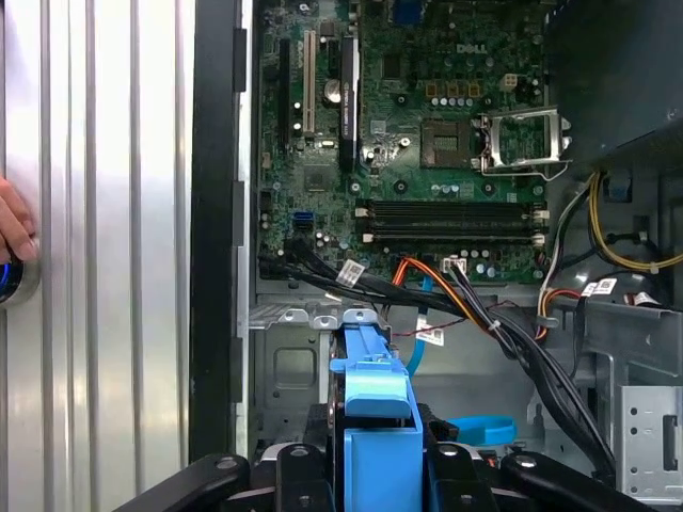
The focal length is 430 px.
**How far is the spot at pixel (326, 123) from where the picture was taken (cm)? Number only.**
35.6

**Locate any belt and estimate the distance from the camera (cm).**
belt not visible

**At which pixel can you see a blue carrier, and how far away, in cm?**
(376, 410), 11.4 cm

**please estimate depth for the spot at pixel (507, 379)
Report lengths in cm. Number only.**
37.6

